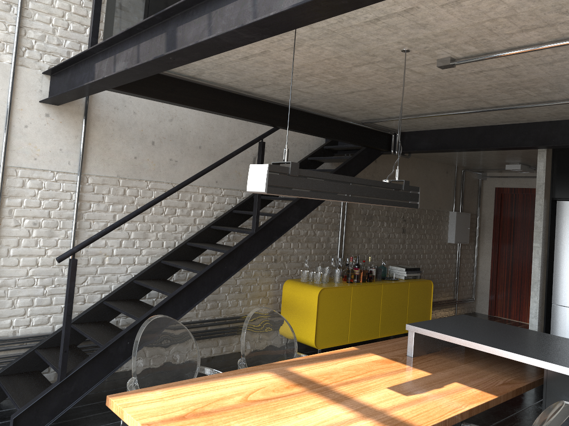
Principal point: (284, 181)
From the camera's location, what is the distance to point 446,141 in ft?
15.9

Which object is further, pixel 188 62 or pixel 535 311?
pixel 535 311

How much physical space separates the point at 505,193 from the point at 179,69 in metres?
6.91

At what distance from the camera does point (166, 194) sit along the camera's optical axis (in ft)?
11.9

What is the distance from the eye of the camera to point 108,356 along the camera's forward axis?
11.1 ft

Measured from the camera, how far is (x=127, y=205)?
440cm

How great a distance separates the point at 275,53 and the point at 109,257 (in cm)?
248

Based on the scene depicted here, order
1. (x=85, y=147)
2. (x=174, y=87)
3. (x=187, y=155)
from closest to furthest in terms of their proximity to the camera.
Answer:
1. (x=174, y=87)
2. (x=85, y=147)
3. (x=187, y=155)

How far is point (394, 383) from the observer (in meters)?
2.48

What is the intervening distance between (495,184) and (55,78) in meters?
7.33

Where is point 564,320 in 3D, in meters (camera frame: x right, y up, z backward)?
(2.81, -1.40, -4.94)

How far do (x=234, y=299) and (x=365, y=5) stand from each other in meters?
4.10

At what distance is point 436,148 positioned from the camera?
4.91 meters

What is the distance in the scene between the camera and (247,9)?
78.2 inches

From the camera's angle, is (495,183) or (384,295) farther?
(495,183)

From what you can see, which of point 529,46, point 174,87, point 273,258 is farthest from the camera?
point 273,258

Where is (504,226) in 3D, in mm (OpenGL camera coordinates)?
(3789, -786, -8479)

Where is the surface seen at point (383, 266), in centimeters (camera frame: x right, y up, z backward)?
(126, -110, -629)

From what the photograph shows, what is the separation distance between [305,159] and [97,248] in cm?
241

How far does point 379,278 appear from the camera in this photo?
19.7 feet

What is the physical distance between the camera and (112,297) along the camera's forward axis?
13.4 ft

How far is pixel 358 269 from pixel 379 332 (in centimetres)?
81

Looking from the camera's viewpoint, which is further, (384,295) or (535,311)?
(384,295)
